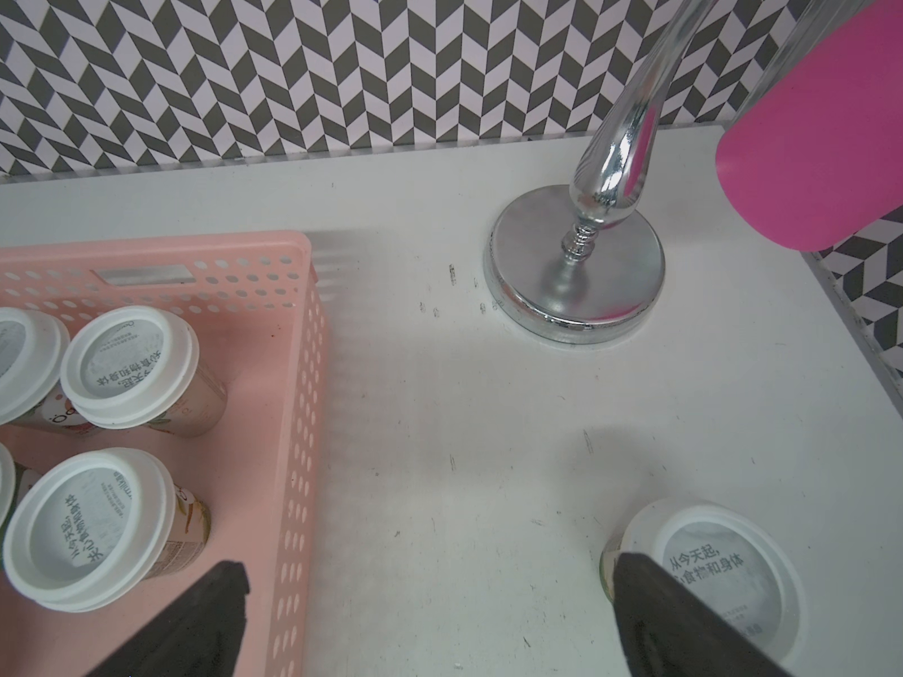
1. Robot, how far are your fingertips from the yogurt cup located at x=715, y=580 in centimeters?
17.1 cm
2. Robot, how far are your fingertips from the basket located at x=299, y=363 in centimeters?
14.8 cm
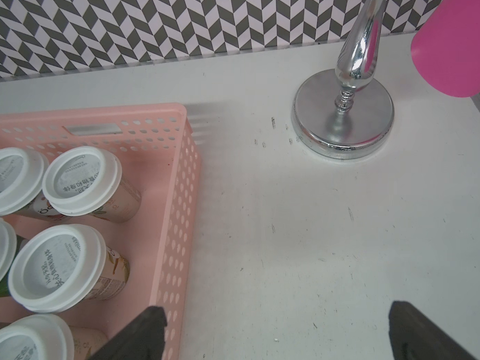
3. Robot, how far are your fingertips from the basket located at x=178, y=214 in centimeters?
16.8 cm
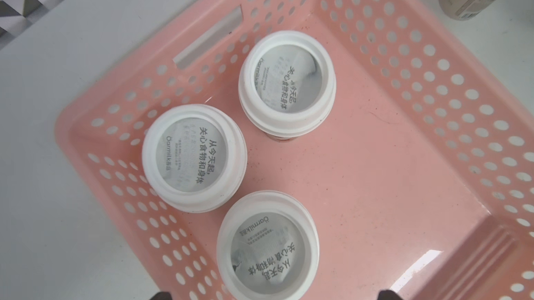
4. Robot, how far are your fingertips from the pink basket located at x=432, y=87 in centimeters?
21.8 cm
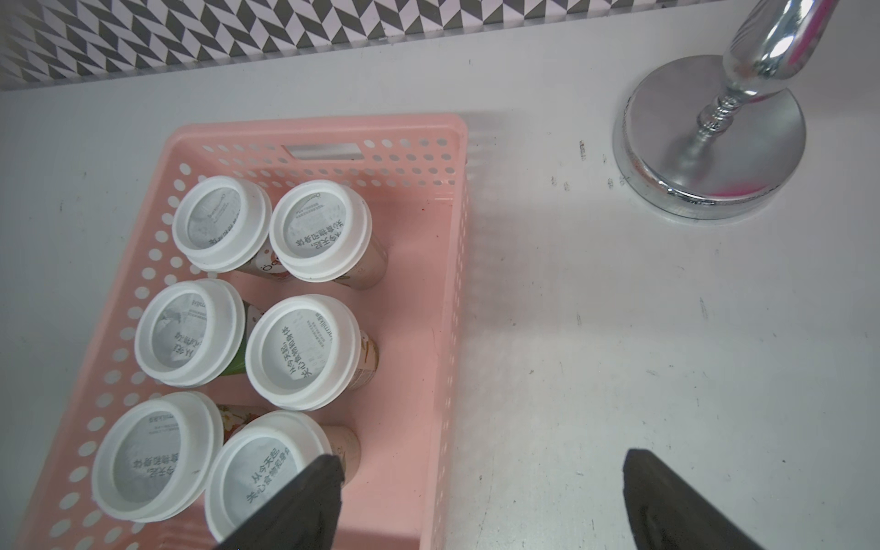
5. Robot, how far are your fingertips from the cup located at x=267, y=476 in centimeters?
15.7 cm
